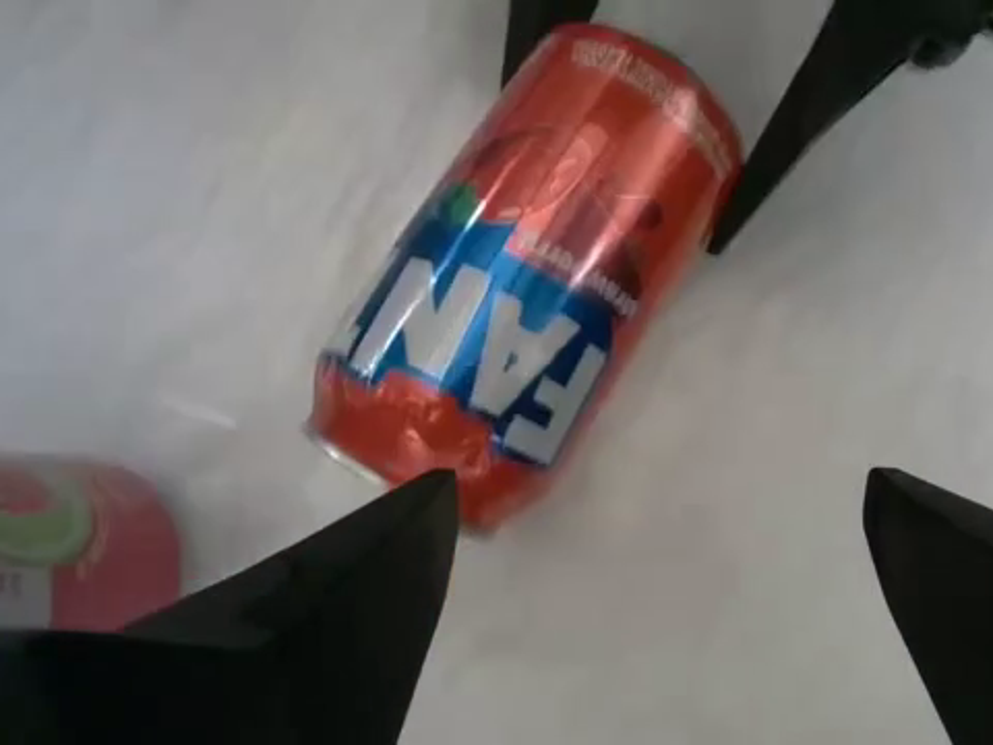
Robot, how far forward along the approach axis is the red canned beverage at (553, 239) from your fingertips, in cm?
4.4 cm

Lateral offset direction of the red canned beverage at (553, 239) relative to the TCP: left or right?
left

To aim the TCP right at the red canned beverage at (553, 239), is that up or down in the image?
up

